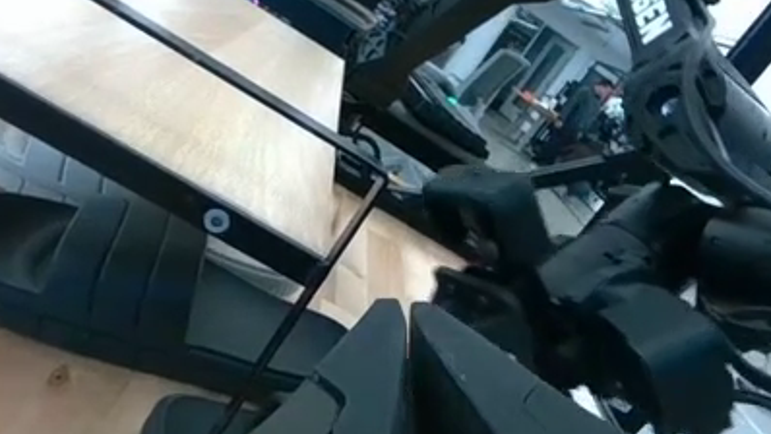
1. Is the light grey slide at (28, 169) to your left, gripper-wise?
Yes
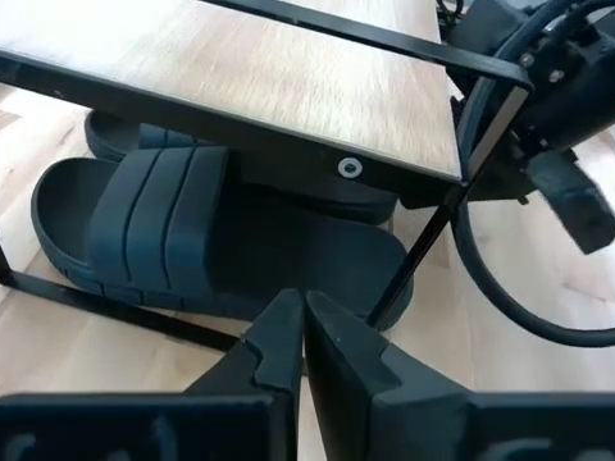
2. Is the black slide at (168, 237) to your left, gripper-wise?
Yes
